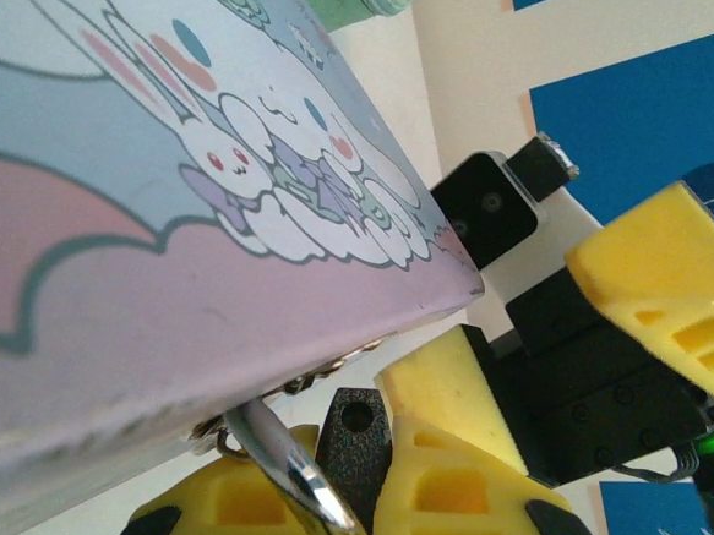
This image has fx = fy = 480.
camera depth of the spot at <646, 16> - 23.9 inches.
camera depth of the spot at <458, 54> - 27.1 inches.
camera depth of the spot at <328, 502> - 2.4 inches.
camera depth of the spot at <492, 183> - 7.9 inches.
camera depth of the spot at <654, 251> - 4.1 inches.
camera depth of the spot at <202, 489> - 2.6 inches.
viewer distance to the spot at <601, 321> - 6.8 inches.
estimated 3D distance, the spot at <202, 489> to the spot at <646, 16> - 29.4 inches.
